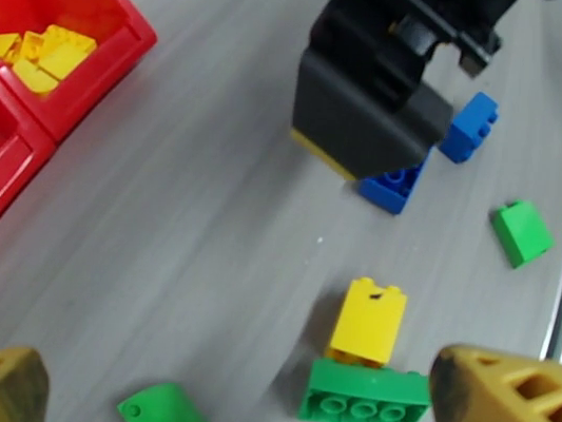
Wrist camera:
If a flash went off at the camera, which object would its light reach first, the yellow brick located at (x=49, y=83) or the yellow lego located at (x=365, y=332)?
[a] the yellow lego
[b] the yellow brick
[a]

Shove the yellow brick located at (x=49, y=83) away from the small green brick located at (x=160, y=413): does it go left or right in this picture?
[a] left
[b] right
[a]

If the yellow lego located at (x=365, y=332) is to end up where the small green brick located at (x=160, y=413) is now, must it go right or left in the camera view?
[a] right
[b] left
[b]

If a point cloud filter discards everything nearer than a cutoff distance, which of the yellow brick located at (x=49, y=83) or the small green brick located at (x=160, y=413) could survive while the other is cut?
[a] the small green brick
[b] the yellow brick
[b]

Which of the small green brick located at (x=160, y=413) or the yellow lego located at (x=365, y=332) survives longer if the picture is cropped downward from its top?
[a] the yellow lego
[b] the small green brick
[b]

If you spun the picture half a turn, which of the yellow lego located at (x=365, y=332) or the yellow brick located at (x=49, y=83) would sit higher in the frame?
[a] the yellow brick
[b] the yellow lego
[b]

